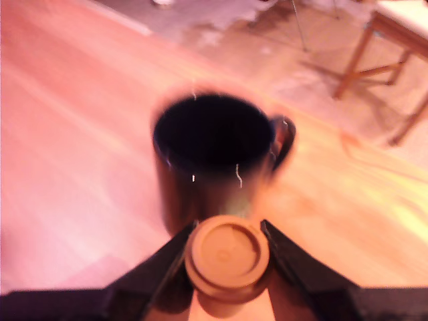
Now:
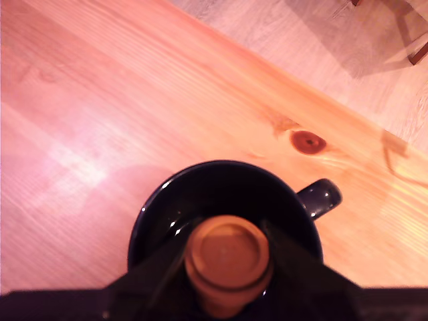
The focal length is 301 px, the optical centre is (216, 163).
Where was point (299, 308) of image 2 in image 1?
on the gripper
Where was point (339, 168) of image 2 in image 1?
[307, 152]
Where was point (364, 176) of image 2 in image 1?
[328, 158]
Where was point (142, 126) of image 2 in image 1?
hidden
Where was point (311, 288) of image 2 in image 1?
on the gripper
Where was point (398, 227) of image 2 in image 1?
[357, 192]
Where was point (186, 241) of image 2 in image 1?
on the gripper
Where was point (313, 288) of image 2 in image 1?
on the gripper
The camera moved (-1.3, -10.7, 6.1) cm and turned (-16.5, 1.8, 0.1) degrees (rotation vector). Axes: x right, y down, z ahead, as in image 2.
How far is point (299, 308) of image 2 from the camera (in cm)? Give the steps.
Same point in image 1: it moves with the camera, so can't triangulate
Depth: about 7.9 cm
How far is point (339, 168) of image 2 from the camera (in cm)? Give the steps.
Same point in image 1: (307, 152)
Lens distortion: small
Without the rotation = (307, 152) rotated by (16.5, -1.8, -0.1) degrees = (301, 62)
Disparity in y = 62 - 168 = -106 px
Pixels from centre = 62 - 163 = -101 px
Depth = (focal length * move down - pixels from centre * move ahead) / disparity = (301 * (-10.7) - (-101) * 6.1) / (-106) = (-3220.7 - (-616.1)) / (-106) = -2604.6 / (-106) = 24.6 cm
